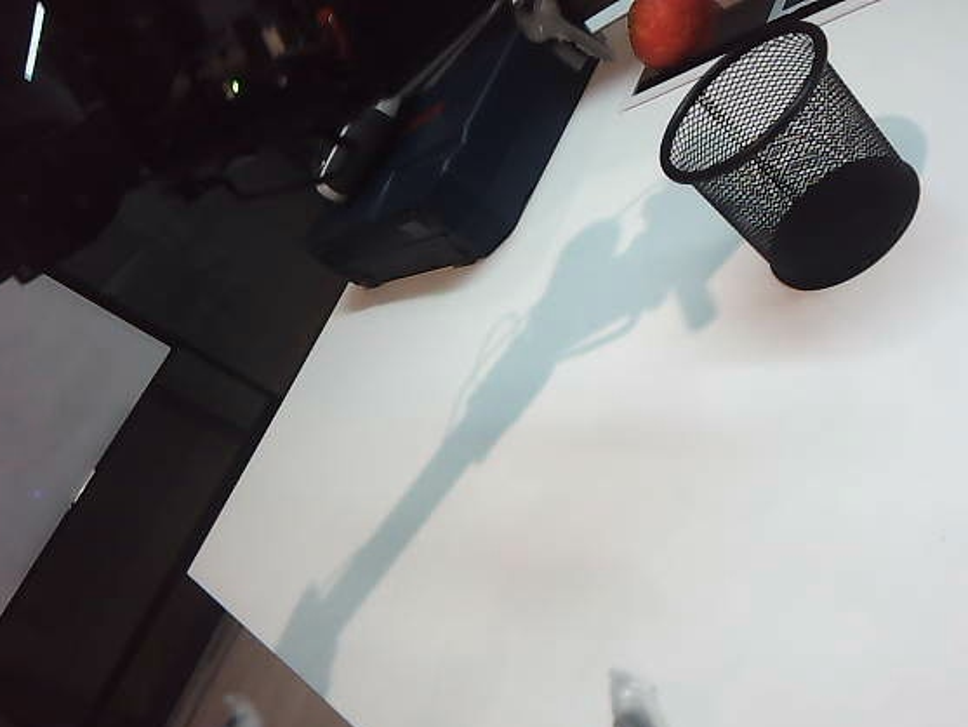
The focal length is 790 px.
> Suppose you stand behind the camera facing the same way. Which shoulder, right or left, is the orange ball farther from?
Left.
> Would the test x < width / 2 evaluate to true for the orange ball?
No.
